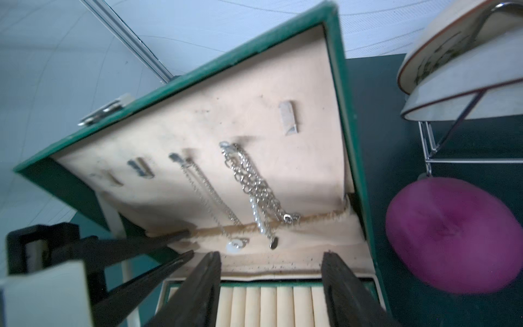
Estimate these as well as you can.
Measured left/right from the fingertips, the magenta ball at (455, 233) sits 0.131 m right.
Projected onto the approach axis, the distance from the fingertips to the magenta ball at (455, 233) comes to 0.031 m.
